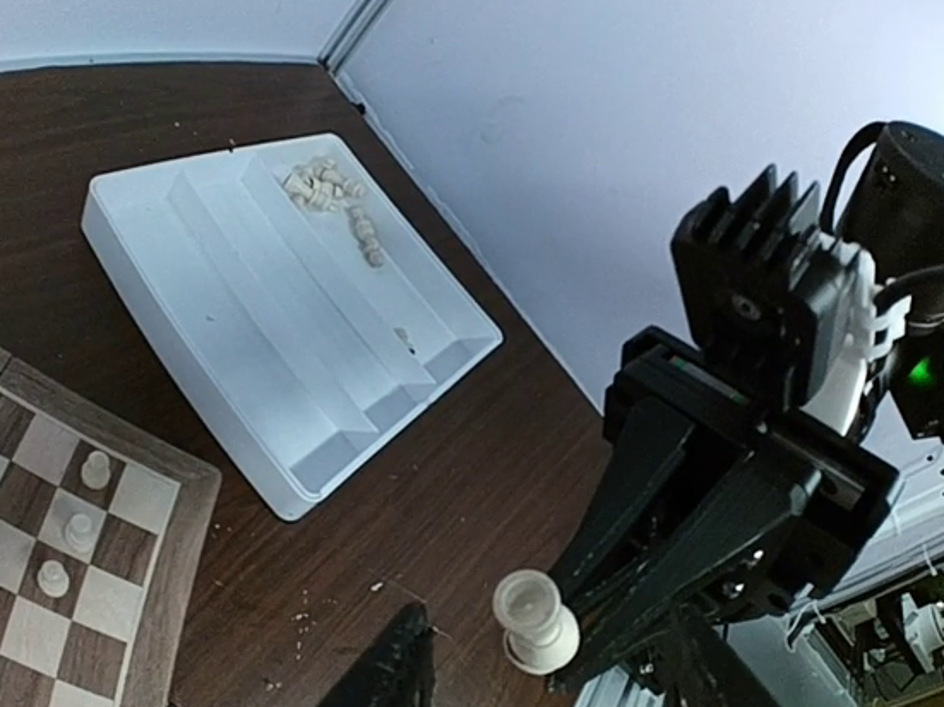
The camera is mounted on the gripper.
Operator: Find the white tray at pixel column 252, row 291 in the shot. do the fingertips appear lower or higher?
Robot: lower
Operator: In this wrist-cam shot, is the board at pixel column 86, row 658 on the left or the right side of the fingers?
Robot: left
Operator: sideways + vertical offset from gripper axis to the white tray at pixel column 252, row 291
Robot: left 229 mm; down 50 mm
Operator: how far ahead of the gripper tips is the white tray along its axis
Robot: 315 mm
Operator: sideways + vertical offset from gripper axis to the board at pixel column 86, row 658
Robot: left 214 mm; down 124 mm
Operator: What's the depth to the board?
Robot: 179 mm
